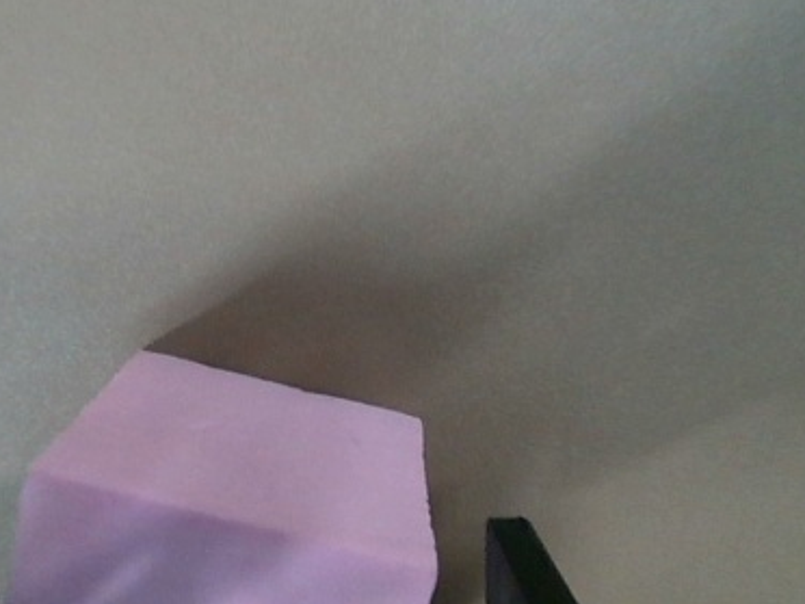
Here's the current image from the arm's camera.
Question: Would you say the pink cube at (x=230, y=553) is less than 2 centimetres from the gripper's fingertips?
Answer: No

